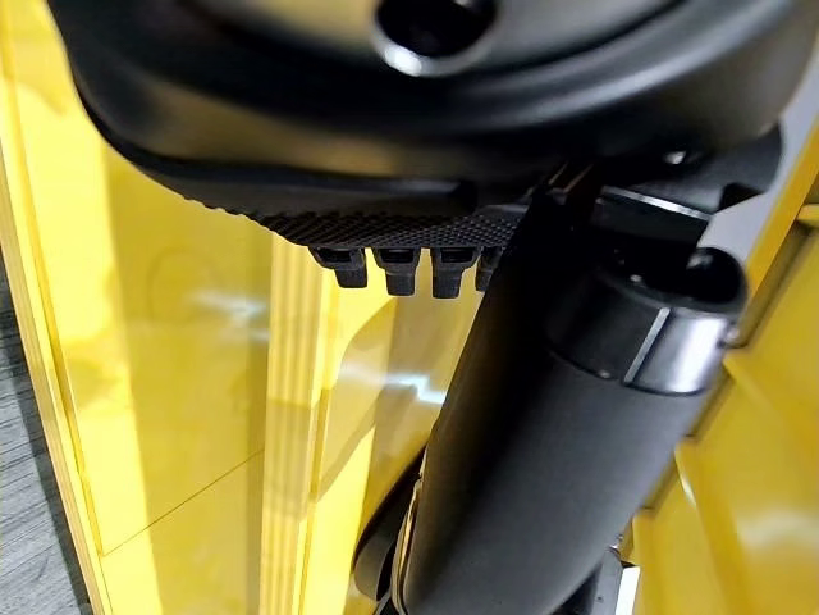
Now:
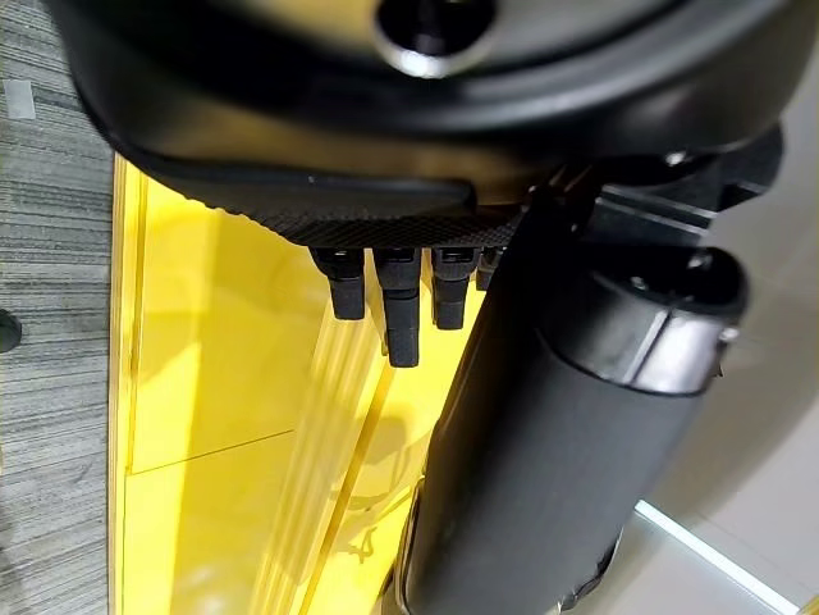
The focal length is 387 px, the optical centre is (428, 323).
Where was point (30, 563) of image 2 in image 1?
out of view
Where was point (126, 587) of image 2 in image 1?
out of view
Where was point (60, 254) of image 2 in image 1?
out of view
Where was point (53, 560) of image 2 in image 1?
out of view
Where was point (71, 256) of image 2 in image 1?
out of view
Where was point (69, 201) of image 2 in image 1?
out of view
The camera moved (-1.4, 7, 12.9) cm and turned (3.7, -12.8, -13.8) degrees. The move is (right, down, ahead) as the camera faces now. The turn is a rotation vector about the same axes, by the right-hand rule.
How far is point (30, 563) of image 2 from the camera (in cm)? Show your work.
Match in image 1: out of view, so can't triangulate
Estimated depth: about 70.7 cm
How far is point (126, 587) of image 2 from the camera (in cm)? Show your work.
Match in image 1: out of view, so can't triangulate
Estimated depth: about 66.0 cm
